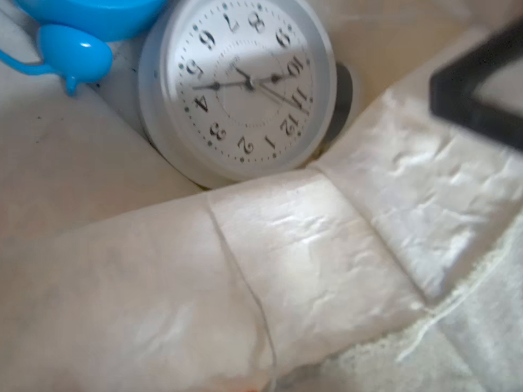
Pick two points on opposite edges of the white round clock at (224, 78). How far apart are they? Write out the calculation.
Physical span ≈ 11.2 cm
Edge pixels: (140, 100), (332, 52)
Apparent span = √((332 - 140)² + (100 - 52)²) = 198 px
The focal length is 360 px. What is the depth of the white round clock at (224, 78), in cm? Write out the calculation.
Depth = focal length × physical span / apparent span = 360 × 11.2 / 198 = 20.4 cm
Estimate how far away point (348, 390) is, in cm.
10.3
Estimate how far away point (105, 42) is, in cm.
19.1
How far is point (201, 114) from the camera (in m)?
0.20
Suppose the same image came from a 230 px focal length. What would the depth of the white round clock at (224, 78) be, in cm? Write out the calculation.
Depth = focal length × physical span / apparent span = 230 × 11.2 / 198 = 13.0 cm
